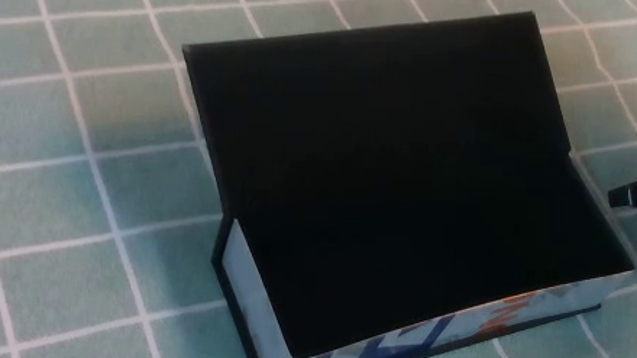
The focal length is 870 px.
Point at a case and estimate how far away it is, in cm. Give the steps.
Position in the image: (393, 199)
Opposite edges: (359, 29), (450, 348)
Size in pixels = √((450 - 359)² + (348 - 29)²) = 332 px
True size ≈ 13.8 cm
Depth = focal length × true size / size in pixels = 870 × 13.8 / 332 = 36.2 cm
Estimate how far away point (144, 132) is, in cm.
38.7
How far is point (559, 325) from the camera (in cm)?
39.5
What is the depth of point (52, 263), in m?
0.345
